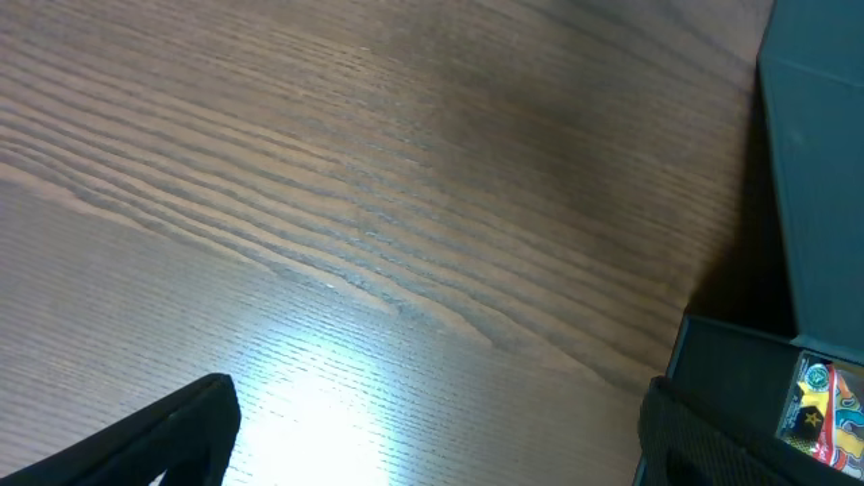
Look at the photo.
Tool tip moves 140 millimetres along its heading. Still short of the lid at (812, 58) afterwards? Yes
In the wrist camera image, does the gripper need to move up or down to point straight at the lid at (812, 58)? up
How far laterally do the gripper fingers have to travel to be aligned with the lid at (812, 58) (mm)? No need to be exact. Leave out the unit. Use signs: + is right. +235
